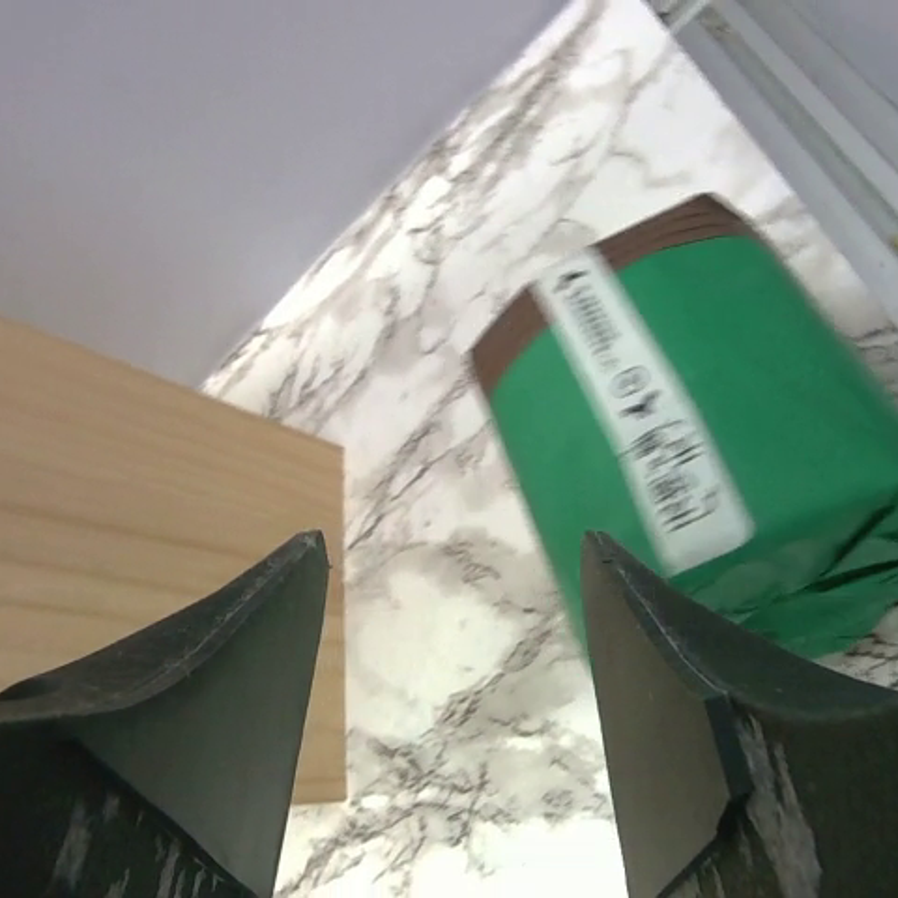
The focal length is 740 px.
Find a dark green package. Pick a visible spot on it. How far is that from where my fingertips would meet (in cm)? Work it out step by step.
Where the fingertips would meet: at (450, 550), depth: about 14.9 cm
Dark green package: at (685, 412), depth: about 17.2 cm
Forward = object depth - fingertip depth = 17.2 - 14.9 = 2.3 cm
Right of the fingertips: about 5.4 cm
Down from the fingertips: about -2.9 cm
Straight-line distance = sqrt(forward^2 + right^2 + down^2) = sqrt(2.3^2 + 5.4^2 + (-2.9)^2) = 6.5 cm
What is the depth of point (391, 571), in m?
0.392
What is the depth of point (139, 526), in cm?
33.3
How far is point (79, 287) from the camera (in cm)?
52.0
